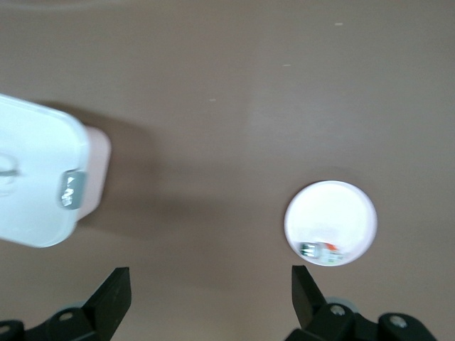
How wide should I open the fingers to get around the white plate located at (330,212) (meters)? About 0.190 meters.
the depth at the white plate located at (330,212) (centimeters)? It's 58.6 centimeters away.
